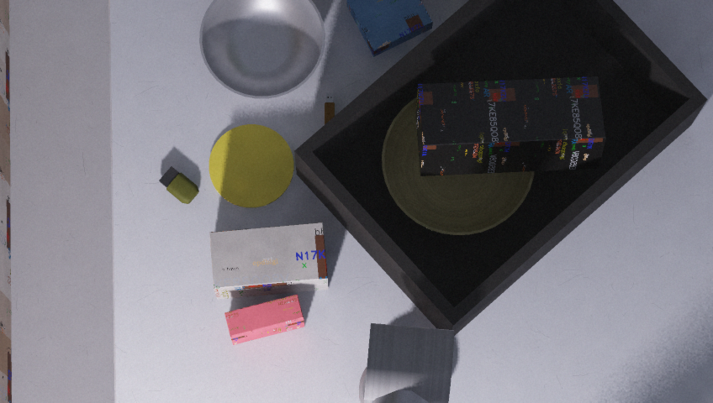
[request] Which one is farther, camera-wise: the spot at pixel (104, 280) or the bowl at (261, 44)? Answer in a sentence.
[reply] Between the spot at pixel (104, 280) and the bowl at (261, 44), the one lying at greater depth is the spot at pixel (104, 280).
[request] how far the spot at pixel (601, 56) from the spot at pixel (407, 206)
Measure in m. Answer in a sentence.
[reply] From the spot at pixel (601, 56) to the spot at pixel (407, 206) it is 0.29 metres.
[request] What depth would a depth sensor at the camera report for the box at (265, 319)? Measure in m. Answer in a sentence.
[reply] Measured from the camera, the box at (265, 319) is 2.50 metres away.
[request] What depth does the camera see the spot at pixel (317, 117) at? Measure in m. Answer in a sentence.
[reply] The z-distance from the camera to the spot at pixel (317, 117) is 2.62 metres.
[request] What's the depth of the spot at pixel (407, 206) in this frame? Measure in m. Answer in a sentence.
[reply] From where the picture was taken, the spot at pixel (407, 206) is about 2.56 metres away.
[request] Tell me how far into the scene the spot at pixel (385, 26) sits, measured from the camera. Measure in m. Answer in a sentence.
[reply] The depth at the spot at pixel (385, 26) is 2.61 metres.
